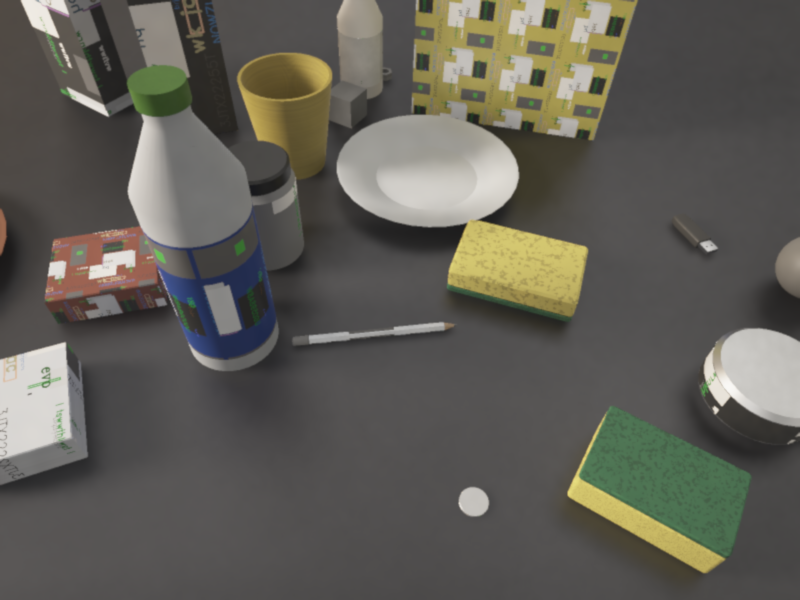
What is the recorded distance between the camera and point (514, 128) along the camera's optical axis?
0.683 metres

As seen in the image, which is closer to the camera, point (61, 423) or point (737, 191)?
point (61, 423)

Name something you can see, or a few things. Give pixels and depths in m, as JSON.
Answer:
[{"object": "plate", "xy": [427, 170], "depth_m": 0.624}, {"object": "pencil", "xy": [370, 333], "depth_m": 0.480}]

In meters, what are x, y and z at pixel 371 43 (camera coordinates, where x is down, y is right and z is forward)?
(-0.286, -0.032, 0.669)

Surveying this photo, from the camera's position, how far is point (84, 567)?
0.366 m

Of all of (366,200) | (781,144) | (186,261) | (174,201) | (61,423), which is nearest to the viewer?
(174,201)

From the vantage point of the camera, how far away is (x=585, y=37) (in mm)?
591

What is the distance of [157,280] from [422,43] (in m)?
0.368

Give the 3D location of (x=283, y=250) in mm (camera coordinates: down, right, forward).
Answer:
(-42, -100, 512)

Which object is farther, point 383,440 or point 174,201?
point 383,440

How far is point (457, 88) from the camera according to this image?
0.662 meters

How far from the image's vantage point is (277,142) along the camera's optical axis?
1.883 ft

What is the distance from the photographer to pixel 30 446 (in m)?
0.386

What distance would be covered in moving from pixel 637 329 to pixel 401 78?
440mm

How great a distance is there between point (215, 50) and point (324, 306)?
0.295 m

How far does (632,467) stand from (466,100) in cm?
44.5

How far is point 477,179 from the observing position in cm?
61.6

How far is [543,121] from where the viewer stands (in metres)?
0.669
